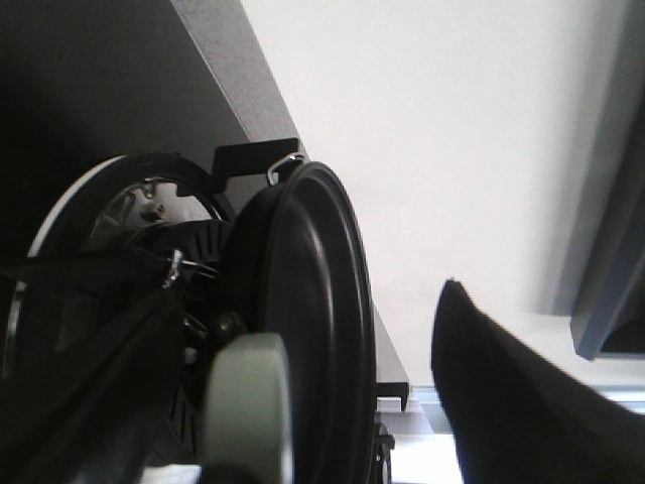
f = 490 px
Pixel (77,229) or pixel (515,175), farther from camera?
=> Pixel (515,175).
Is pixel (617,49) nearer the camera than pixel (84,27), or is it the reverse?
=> Pixel (84,27).
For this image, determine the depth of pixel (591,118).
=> 17.7 in.
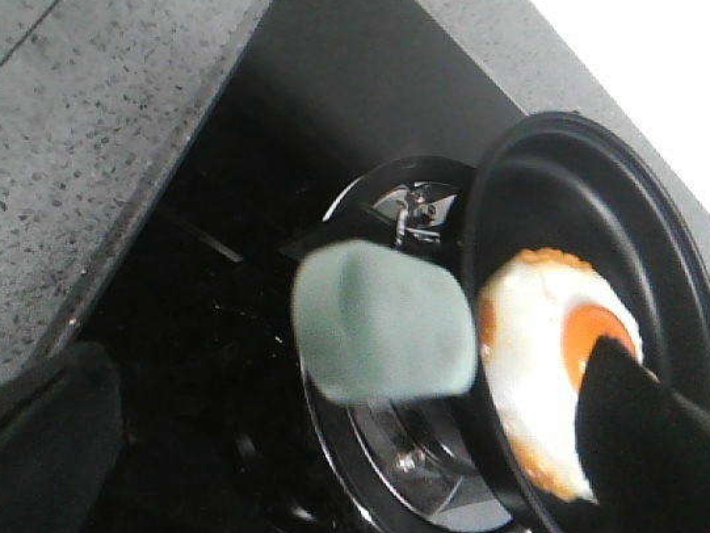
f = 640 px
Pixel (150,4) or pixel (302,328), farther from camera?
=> Pixel (150,4).
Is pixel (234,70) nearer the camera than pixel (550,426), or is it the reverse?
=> Pixel (550,426).
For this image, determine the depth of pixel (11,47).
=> 8.2 in.
